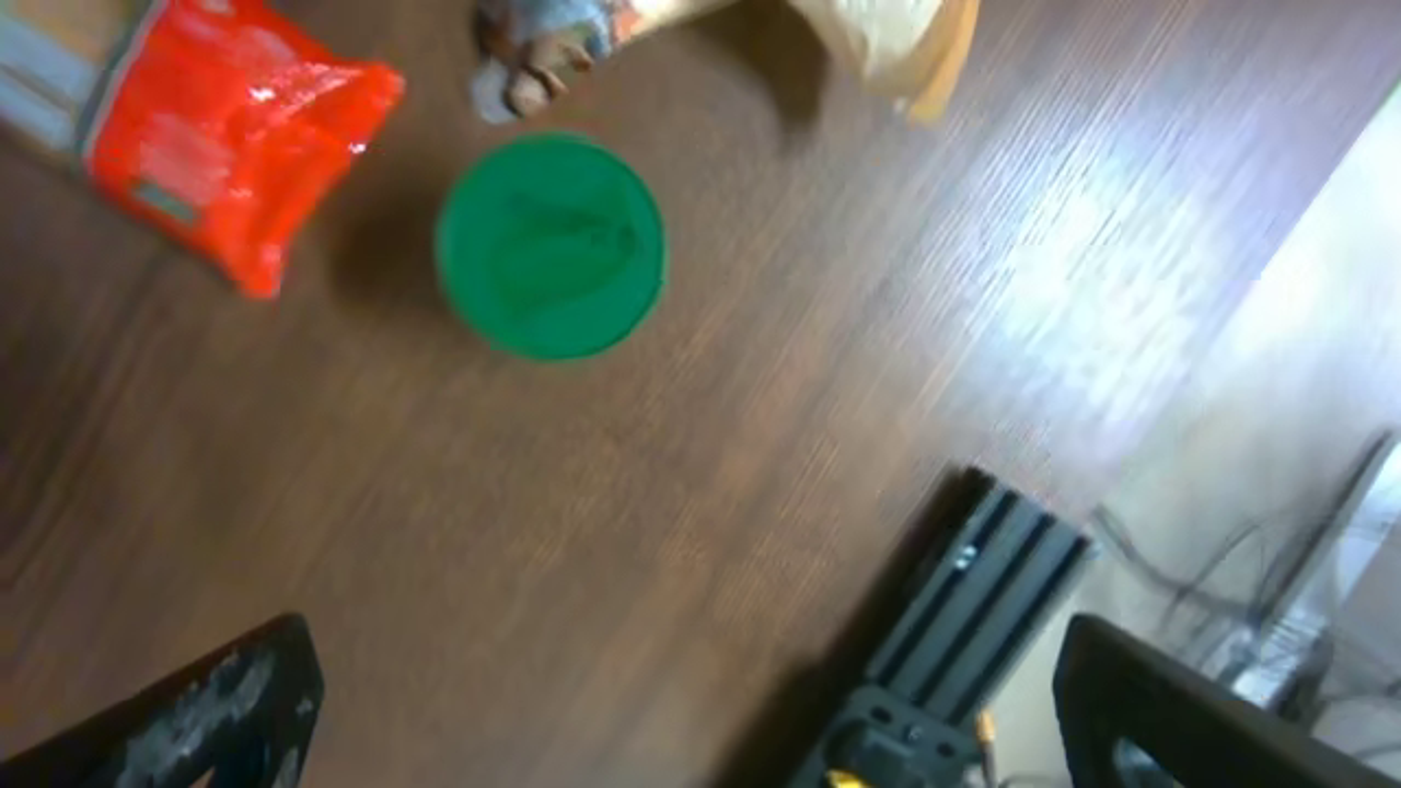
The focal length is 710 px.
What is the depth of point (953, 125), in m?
0.290
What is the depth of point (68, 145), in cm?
24.4
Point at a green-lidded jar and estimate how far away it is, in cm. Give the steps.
Position in the image: (548, 248)
Edges: (470, 166), (632, 329)
Size in the image = sqrt((632 - 470)^2 + (329 - 166)^2) = 230 px
True size ≈ 6.4 cm
Distance from the camera = focal length * true size / size in the image = 710 * 6.4 / 230 = 19.8 cm
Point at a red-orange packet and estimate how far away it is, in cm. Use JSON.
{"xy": [230, 121], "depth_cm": 24.3}
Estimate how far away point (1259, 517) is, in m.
1.228
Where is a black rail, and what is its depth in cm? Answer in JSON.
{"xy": [962, 603], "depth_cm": 30.5}
